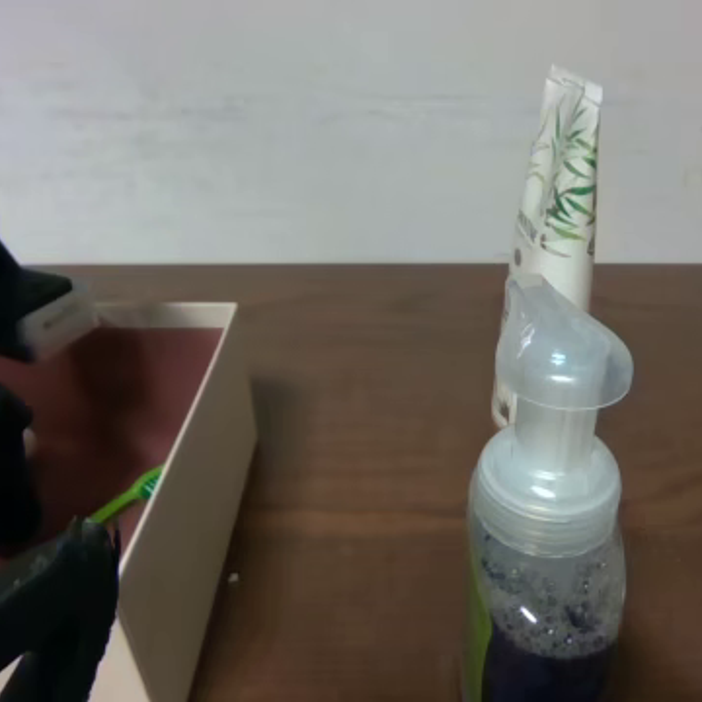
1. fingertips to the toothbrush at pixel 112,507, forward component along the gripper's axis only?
7.5 inches
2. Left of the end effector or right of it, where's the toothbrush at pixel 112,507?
Left
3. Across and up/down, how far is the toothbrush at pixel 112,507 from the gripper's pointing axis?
Left 6.5 inches, down 5.5 inches
